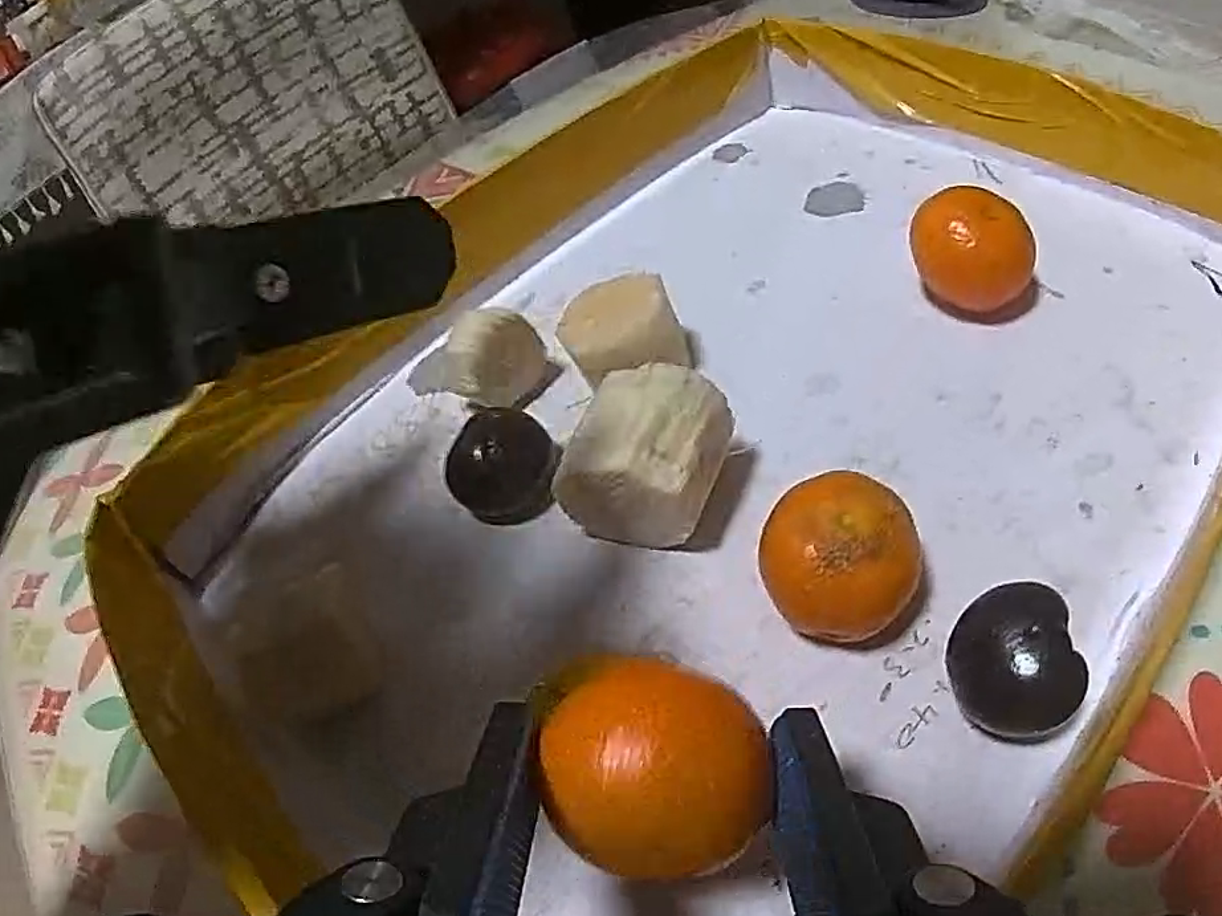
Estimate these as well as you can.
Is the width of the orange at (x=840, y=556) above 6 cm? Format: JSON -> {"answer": false}
